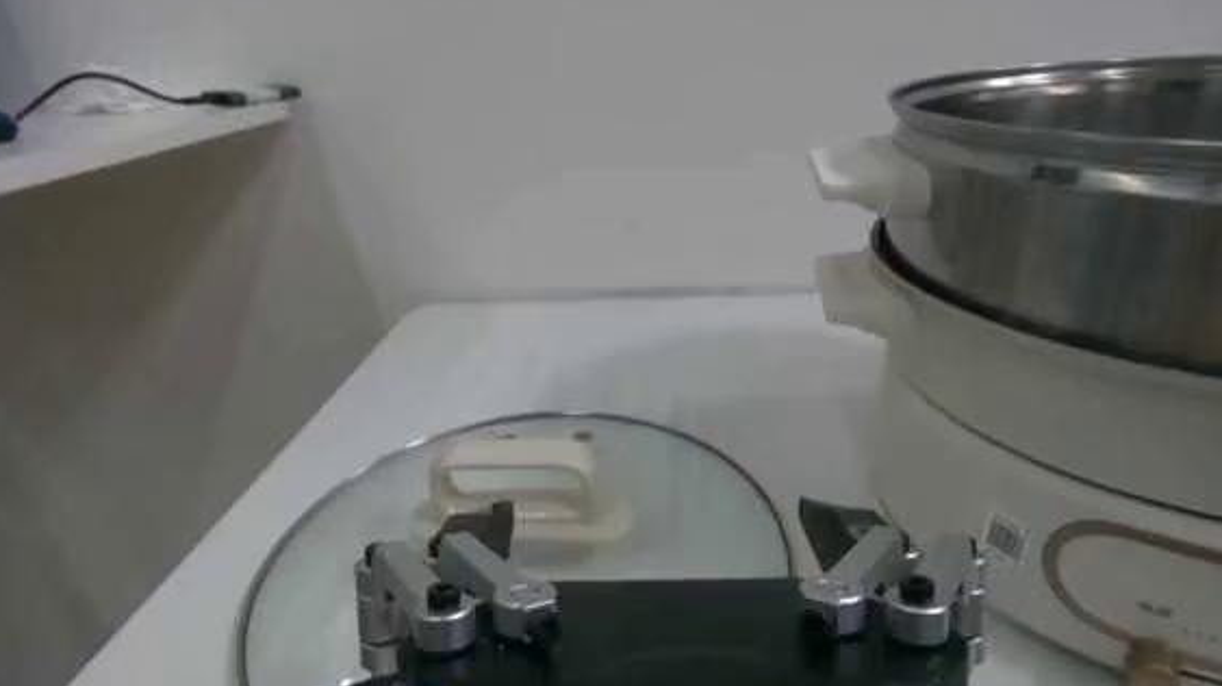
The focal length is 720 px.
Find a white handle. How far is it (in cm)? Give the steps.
Pixel: (867, 172)
Edge pixels: (817, 176), (930, 176)
Size in pixels = 930 − 817 = 113 px
Actual size ≈ 4.7 cm
Distance = focal length × actual size / size in pixels = 720 × 4.7 / 113 = 29.9 cm
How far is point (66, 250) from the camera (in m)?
0.750
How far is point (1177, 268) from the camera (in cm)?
22.4
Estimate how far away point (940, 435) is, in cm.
32.7
